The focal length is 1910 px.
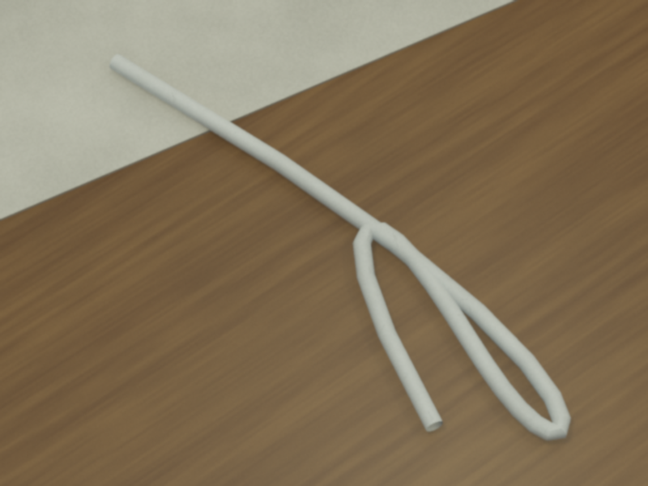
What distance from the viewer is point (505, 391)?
0.49m

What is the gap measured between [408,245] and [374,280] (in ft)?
0.05

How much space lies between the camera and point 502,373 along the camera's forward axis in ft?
1.61

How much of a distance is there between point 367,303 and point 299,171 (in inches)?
1.72

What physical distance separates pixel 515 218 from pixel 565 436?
0.07 metres

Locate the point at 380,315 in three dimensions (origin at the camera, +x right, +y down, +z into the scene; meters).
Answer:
(0.015, 0.019, 0.498)

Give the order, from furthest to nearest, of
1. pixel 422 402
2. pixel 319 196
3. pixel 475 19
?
1. pixel 475 19
2. pixel 319 196
3. pixel 422 402

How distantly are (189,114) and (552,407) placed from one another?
13.1 centimetres

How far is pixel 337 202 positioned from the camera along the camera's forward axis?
0.52 metres

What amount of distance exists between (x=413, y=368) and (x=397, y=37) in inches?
4.24

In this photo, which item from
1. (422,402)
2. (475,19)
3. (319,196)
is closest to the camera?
(422,402)

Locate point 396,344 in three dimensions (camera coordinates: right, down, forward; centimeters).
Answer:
(1.9, 2.6, 49.4)

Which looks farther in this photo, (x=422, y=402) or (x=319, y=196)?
(x=319, y=196)

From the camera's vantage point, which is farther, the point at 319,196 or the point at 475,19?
the point at 475,19

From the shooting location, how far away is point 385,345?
495mm

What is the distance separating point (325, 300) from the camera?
0.51 m

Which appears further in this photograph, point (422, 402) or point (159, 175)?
point (159, 175)

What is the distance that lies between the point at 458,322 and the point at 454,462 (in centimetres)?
3.7

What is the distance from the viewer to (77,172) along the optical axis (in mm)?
525

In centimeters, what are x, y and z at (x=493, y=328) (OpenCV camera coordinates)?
(4.4, 2.2, 49.7)

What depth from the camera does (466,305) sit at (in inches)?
19.72

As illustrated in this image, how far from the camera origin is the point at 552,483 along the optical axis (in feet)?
1.58

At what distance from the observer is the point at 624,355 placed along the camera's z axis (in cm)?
50.0
